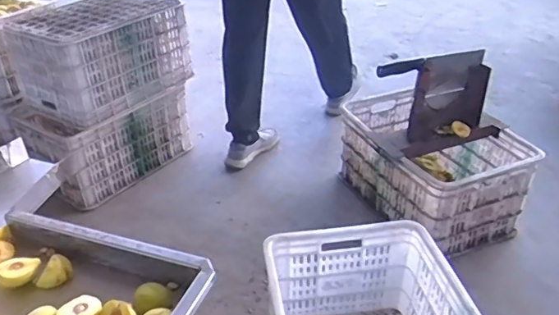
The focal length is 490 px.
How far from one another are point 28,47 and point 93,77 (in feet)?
0.665

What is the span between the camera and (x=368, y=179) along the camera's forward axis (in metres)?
1.447

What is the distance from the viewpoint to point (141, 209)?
1516 millimetres

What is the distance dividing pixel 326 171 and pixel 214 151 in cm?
39.9

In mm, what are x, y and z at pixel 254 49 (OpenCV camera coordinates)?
(-83, -362, 1655)

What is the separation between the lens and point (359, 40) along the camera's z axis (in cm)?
226.3

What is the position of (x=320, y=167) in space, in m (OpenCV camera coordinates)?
(0.141, 0.035, 1.693)

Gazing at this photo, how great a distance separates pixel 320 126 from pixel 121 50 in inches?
30.22

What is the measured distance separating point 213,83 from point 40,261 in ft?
5.293

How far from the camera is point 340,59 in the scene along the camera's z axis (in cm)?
171.7

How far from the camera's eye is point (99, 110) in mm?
1461

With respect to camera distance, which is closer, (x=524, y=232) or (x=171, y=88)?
(x=524, y=232)

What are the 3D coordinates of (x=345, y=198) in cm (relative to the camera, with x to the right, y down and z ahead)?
(20.5, 12.8, 152.1)

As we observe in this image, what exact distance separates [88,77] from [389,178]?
90.1 centimetres

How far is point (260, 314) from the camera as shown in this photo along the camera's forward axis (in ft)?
3.918

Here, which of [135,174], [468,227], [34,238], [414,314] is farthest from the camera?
[135,174]

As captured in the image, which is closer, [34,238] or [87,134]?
[34,238]

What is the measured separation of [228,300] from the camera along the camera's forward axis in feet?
4.075

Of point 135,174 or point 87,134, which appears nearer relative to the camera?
point 87,134

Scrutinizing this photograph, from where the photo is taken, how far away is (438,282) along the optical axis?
38.48 inches

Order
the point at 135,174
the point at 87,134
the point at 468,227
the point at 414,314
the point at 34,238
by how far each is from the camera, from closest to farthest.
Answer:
the point at 34,238 < the point at 414,314 < the point at 468,227 < the point at 87,134 < the point at 135,174

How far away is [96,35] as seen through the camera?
1.392 m

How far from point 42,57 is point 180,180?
0.557m
